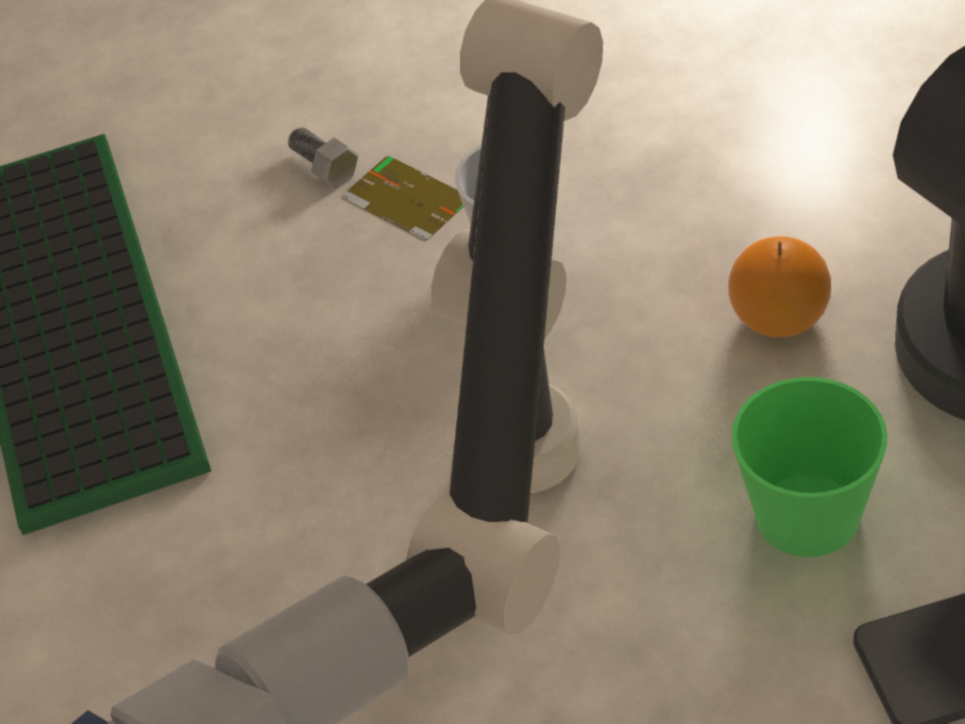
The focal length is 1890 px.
From this vantage point, how far off is the cup at (809, 457)? (in m) Use a full sentence.
From the lens, the cup at (809, 457) is about 1.19 m away.
The keyboard at (83, 345) is less than 2 m from camera, true?
Yes
How far from the camera would you say the card at (405, 197) is? (in m) Use a full sentence.
Relative to the camera, the card at (405, 197) sits at a depth of 1.42 m.
